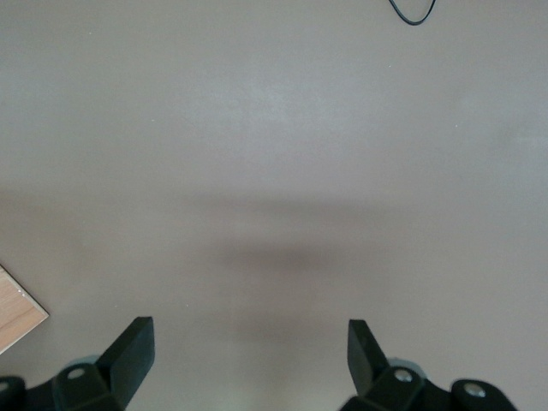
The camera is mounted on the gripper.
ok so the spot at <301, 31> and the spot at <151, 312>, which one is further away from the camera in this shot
the spot at <151, 312>
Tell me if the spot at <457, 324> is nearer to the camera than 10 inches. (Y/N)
N
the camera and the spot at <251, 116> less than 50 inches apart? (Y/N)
Y
